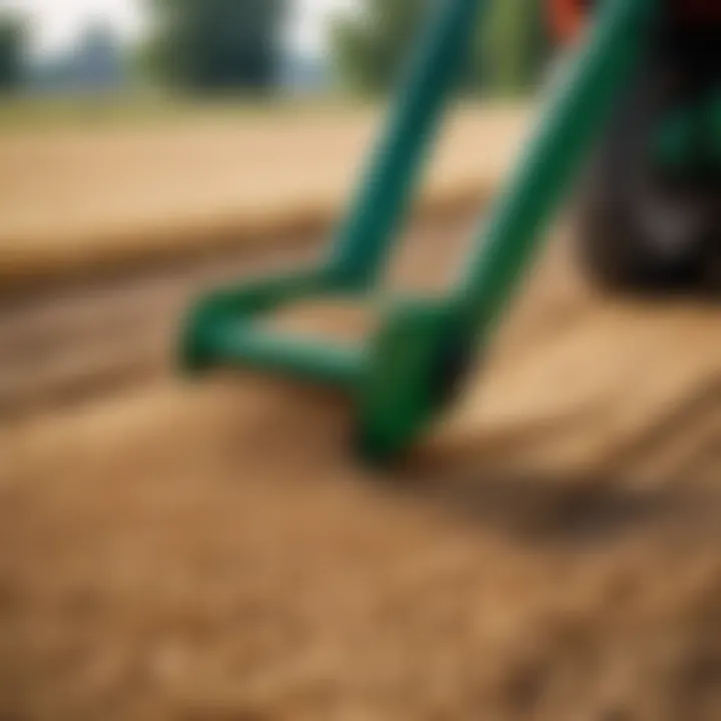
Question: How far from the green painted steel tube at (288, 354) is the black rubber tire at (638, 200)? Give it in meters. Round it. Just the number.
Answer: 1.35

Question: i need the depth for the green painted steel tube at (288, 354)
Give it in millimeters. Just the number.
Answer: 4034

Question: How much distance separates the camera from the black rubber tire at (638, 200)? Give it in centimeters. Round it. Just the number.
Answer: 490

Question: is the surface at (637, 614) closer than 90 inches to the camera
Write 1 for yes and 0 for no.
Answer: 0

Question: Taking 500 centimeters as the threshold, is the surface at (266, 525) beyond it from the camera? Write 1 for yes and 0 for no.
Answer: 0

